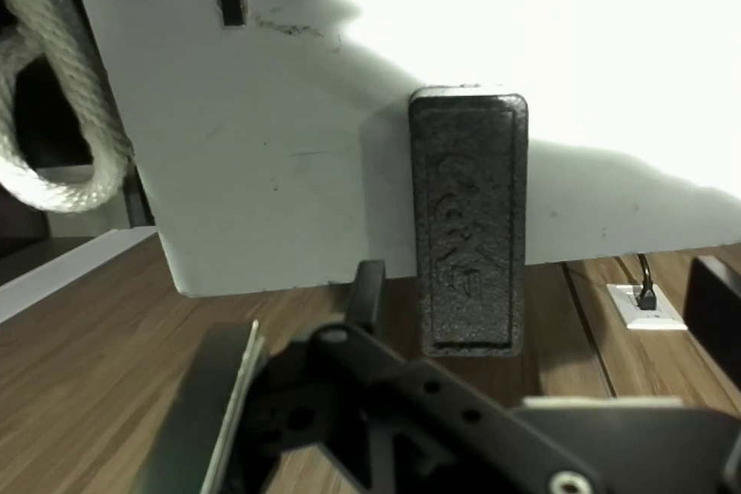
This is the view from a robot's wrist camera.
<question>How wide must the gripper open to fit around the dark grey block @ (x=468, y=121), in centimetres? Tell me briefly.</question>
<answer>Close to 4.6 centimetres.</answer>
<question>longest dimension the dark grey block @ (x=468, y=121)
[centimetres] Tell me briefly.</question>
<answer>I'd put the dark grey block @ (x=468, y=121) at 11.9 centimetres.</answer>
<question>Range to the dark grey block @ (x=468, y=121), in centimetres? Tell me briefly.</question>
<answer>Close to 22.4 centimetres.</answer>
